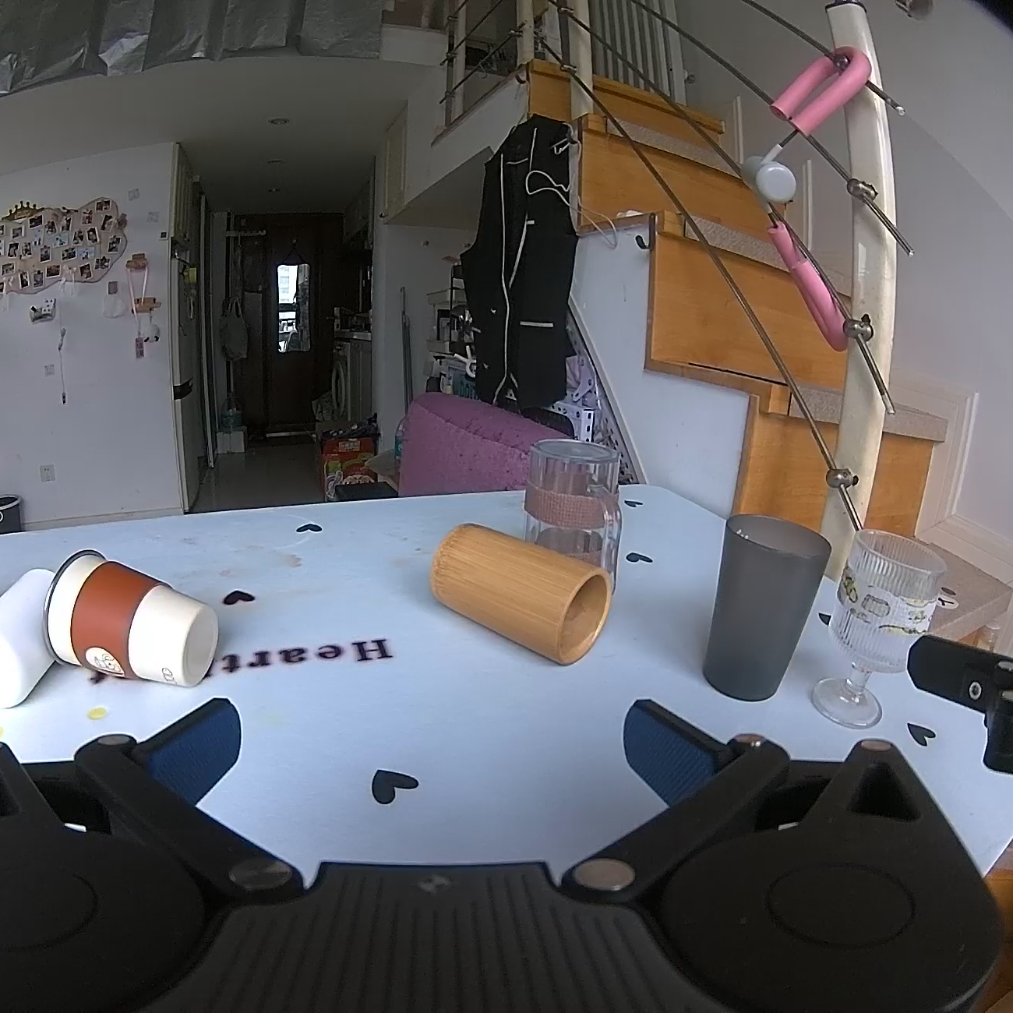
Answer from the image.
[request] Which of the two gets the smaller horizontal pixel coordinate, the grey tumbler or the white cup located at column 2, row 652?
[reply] The white cup
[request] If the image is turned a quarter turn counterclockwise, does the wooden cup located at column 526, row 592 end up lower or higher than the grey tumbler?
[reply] Lower
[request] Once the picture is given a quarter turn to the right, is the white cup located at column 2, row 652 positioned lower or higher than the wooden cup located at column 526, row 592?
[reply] Higher
